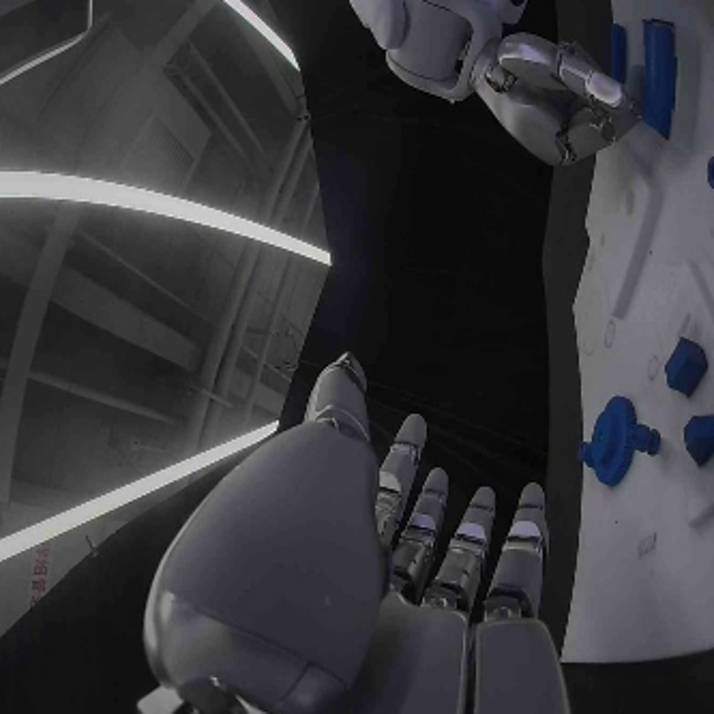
Operator: Please report the distance between the lens and the point at (391, 159). Answer in feet. A rough figure will do. Just the number.
Robot: 4
Operator: What is the depth value of the point at (103, 275) in feet? A rough figure will do. Just the number.
Robot: 5
Operator: How much distance separates the camera from the point at (464, 429) in feet? A rough figure will do. Just the number.
Robot: 4
Operator: How far does the point at (507, 243) lie from the point of view of this shot in feet? A rough figure will do. Just the number.
Robot: 4
Operator: How far into the scene is the point at (202, 164), counting from the camera in feet? A rough figure will do. Just the number.
Robot: 7
Operator: I want to know how far the point at (179, 183) is from the camera. Answer in feet. A rough figure will do. Just the number.
Robot: 7
Operator: Give the depth of the point at (502, 155) relative to the camera. Answer in feet. A rough figure will do. Just the number.
Robot: 3
